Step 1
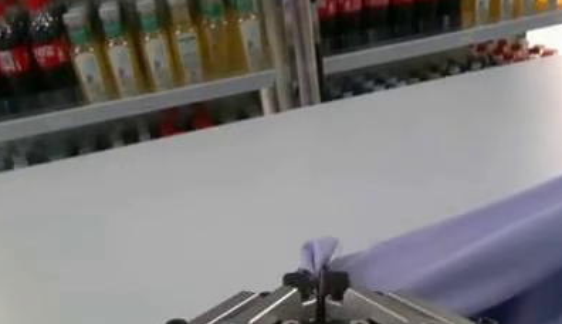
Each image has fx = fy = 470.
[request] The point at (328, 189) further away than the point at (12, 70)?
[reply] Nope
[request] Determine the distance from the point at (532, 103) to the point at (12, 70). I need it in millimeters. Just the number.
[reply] 941
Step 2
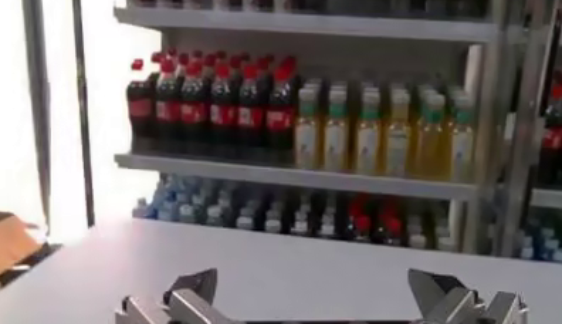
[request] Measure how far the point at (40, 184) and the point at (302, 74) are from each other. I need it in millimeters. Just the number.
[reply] 1273
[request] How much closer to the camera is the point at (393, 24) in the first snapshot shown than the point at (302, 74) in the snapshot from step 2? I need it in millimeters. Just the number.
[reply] 220
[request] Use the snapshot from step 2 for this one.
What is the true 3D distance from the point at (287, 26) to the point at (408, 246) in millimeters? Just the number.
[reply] 593
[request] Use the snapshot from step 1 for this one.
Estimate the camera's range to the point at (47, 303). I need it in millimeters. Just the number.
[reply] 308
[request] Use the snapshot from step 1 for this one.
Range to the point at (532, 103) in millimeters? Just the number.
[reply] 515
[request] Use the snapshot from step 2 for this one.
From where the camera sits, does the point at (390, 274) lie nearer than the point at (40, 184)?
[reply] Yep
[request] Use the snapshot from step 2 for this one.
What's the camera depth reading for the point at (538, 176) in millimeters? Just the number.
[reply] 1056
